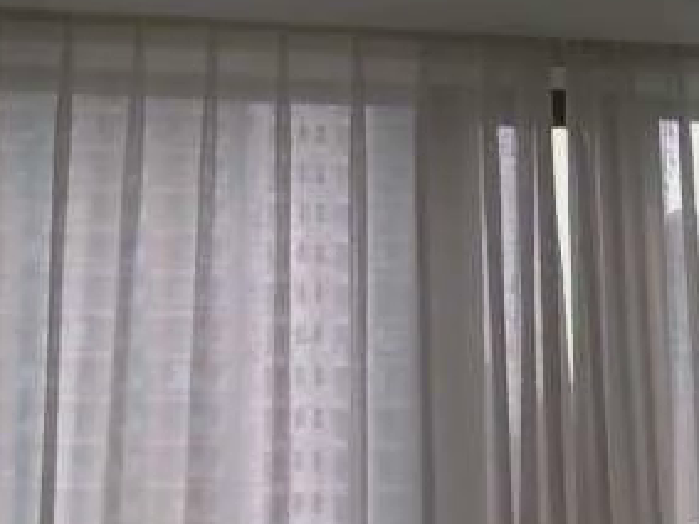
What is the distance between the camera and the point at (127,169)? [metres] 2.48 m
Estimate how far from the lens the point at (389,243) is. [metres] 2.51 m
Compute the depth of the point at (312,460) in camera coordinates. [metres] 2.35 m
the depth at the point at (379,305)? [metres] 2.46 m
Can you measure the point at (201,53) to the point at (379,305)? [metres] 0.80 m
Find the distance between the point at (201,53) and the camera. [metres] 2.58 m
